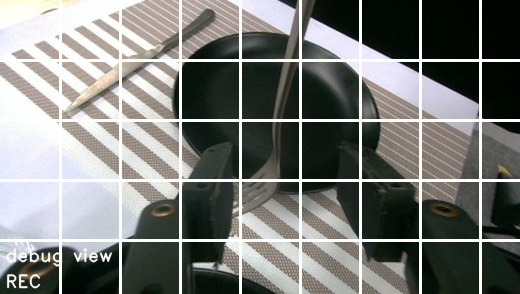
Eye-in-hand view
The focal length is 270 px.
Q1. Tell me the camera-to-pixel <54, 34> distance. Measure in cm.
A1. 30.2 cm

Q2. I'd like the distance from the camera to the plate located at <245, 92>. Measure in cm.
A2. 29.1 cm

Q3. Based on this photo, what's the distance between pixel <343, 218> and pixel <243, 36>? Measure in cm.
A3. 23.0 cm

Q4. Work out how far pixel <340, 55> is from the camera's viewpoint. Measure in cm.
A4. 36.9 cm

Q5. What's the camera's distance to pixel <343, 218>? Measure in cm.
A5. 23.8 cm

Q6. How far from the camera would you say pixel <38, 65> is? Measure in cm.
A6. 27.4 cm

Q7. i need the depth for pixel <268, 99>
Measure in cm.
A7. 29.1 cm

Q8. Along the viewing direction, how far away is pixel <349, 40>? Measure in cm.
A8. 39.3 cm

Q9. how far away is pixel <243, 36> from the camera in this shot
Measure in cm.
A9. 31.4 cm

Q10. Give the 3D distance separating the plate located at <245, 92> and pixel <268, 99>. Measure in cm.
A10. 2.5 cm

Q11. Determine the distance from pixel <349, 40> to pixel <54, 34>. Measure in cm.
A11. 37.9 cm

